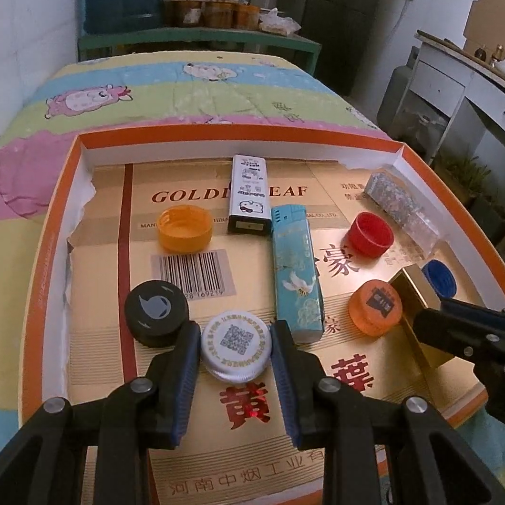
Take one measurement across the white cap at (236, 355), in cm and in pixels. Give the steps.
True span ~ 3.1 cm
Opposite edges: (236, 310), (236, 384)
Apparent span = 384 - 310 = 74 px
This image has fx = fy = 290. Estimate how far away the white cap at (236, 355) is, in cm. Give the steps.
Distance = focal length * true span / apparent span = 290 * 3.1 / 74 = 12.1 cm
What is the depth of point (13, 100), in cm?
27.2
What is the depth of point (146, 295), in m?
0.123
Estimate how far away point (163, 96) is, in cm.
31.2
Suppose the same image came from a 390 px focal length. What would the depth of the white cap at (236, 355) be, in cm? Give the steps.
Distance = focal length * true span / apparent span = 390 * 3.1 / 74 = 16.3 cm
